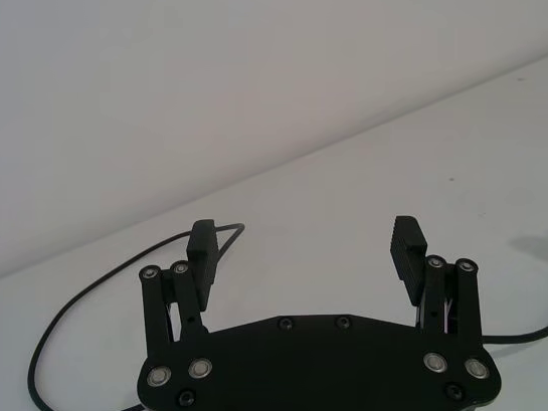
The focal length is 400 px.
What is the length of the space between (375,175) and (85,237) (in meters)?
0.337

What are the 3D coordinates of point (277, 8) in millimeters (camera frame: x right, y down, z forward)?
(3, -190, 378)

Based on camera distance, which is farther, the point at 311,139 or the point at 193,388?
the point at 311,139

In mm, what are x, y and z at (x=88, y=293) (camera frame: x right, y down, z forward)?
(-164, 79, 361)

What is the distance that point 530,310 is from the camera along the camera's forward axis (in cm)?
25.5

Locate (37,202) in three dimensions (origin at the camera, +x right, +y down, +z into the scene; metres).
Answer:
(-0.254, -0.003, 0.438)

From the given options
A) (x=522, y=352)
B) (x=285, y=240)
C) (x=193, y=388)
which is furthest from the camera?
(x=285, y=240)

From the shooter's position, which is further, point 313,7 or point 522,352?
point 313,7

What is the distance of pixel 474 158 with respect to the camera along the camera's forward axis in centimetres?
38.4

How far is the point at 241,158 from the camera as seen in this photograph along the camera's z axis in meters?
0.471

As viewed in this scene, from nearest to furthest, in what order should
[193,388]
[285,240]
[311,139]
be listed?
[193,388]
[285,240]
[311,139]

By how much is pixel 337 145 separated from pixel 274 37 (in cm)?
13.8

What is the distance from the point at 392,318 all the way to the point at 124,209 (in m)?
0.335

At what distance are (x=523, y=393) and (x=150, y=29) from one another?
0.397 meters

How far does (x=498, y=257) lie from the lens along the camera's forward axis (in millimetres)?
291

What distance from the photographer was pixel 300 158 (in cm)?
45.5

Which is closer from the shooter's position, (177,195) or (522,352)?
(522,352)

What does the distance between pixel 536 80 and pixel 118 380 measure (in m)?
0.540

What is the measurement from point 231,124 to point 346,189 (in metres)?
0.149

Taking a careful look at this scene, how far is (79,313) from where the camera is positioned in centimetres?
34.4

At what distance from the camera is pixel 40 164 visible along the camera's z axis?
0.418 m

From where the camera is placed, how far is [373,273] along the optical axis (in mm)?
304

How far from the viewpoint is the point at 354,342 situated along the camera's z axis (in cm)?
10.7
